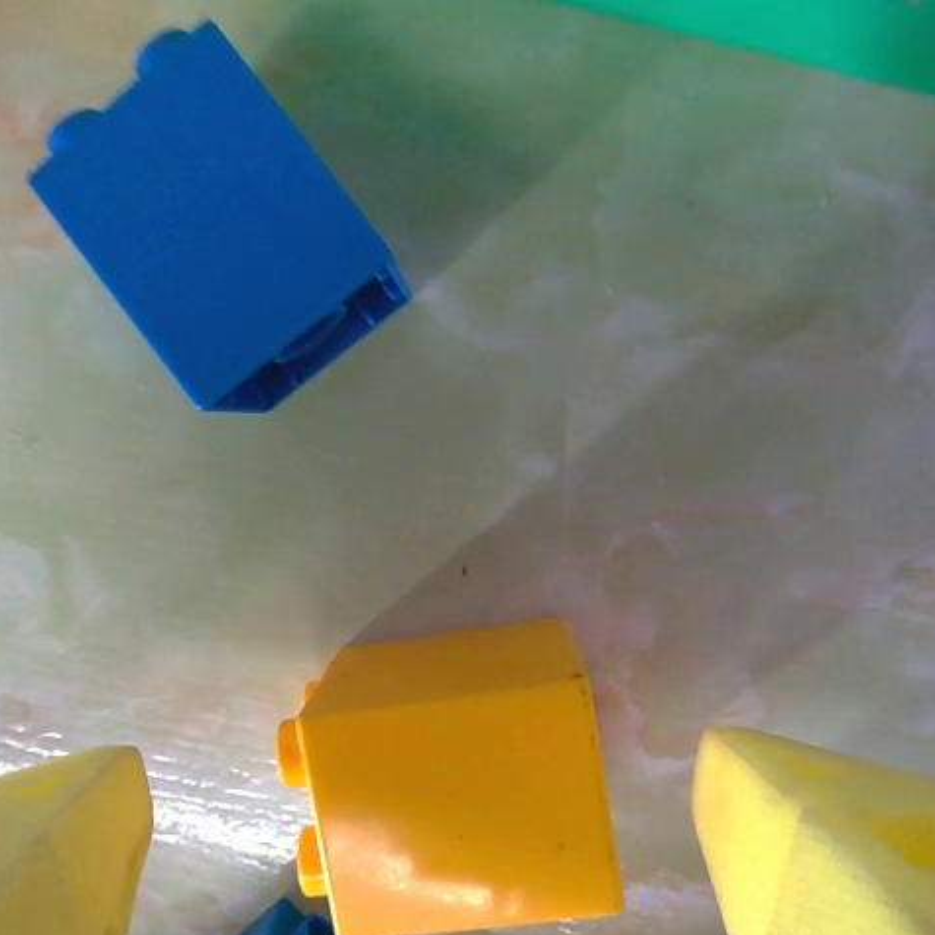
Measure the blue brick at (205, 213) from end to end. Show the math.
Real size ≈ 4.8 cm
Edges: (116, 99), (324, 367)
Size in the image = sqrt((324 - 116)^2 + (367 - 99)^2) = 339 px
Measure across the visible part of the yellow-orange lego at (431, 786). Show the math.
Real size ≈ 3.7 cm
Edges: (312, 802), (601, 764)
Size in the image = sqrt((601 - 312)^2 + (802 - 764)^2) = 291 px
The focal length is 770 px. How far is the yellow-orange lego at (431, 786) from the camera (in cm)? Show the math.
Distance from the camera = focal length * real size / size in the image = 770 * 3.7 / 291 = 9.8 cm
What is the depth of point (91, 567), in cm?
13.4
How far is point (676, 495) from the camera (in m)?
0.12
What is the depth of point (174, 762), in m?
0.14
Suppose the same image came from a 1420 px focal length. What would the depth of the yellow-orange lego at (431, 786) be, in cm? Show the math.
Distance from the camera = focal length * real size / size in the image = 1420 * 3.7 / 291 = 18.1 cm
